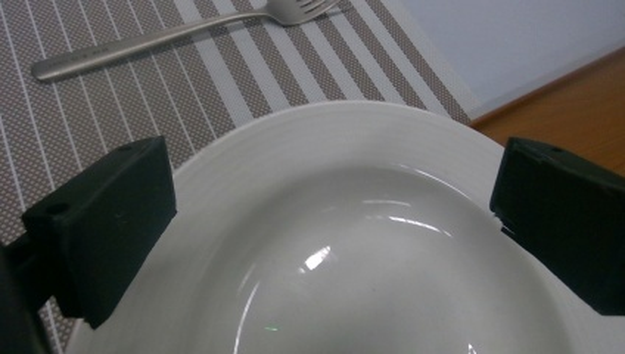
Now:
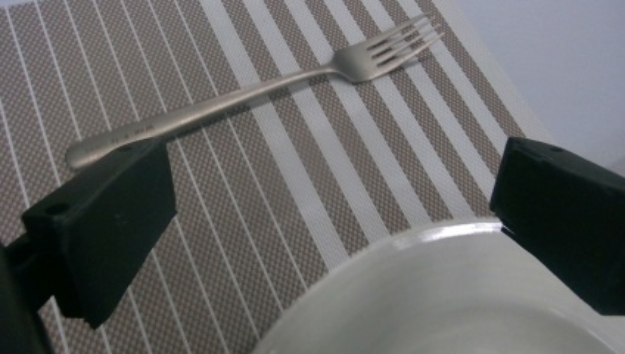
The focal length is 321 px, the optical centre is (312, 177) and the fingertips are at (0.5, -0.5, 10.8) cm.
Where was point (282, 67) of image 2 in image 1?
[220, 8]
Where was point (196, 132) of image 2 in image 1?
[146, 57]
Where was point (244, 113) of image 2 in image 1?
[188, 45]
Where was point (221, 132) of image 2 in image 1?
[168, 59]
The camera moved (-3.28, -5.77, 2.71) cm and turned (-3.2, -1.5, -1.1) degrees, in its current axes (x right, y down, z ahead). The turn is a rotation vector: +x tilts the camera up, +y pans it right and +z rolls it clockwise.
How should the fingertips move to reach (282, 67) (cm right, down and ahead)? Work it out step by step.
Same point in image 1: (220, 8)
Lens distortion: small
Without the rotation = (220, 8) rotated by (3.2, 1.5, 1.1) degrees = (230, -16)
Parallax in y = -16 − 67 = -83 px
Pixels from centre = -16 − 177 = -193 px
Depth = (focal length × move down − pixels from centre × move ahead) / parallax = (321 × (-5.77) − (-193) × 2.71) / (-83) = (-1852.17 − (-523.03)) / (-83) = -1329.14 / (-83) = 16.0 cm
Right of the camera = (x − centre x) × depth / focal length = (282 − 312) × 16.0 / 321 = -1.5 cm
Down from the camera = (y − centre y) × depth / focal length = (67 − 177) × 16.0 / 321 = -5.5 cm
Offset = (right, down, depth) − fingertips = (-1.5, -5.5, 16.0) − (0.5, -0.5, 10.8) = (-2.0, -5.0, 5.2) cm
Between the fingers? no
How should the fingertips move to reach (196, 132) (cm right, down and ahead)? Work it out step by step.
Same point in image 1: (146, 57)
Lens distortion: small
Without the rotation = (146, 57) rotated by (3.2, 1.5, 1.1) degrees = (155, 35)
Parallax in y = 35 − 132 = -97 px
Pixels from centre = 35 − 177 = -142 px
Depth = (focal length × move down − pixels from centre × move ahead) / parallax = (321 × (-5.77) − (-142) × 2.71) / (-97) = (-1852.17 − (-384.82)) / (-97) = -1467.35 / (-97) = 15.1 cm
Right of the camera = (x − centre x) × depth / focal length = (196 − 312) × 15.1 / 321 = -5.5 cm
Down from the camera = (y − centre y) × depth / focal length = (132 − 177) × 15.1 / 321 = -2.1 cm
Offset = (right, down, depth) − fingertips = (-5.5, -2.1, 15.1) − (0.5, -0.5, 10.8) = (-6.0, -1.6, 4.3) cm
Between the fingers? no
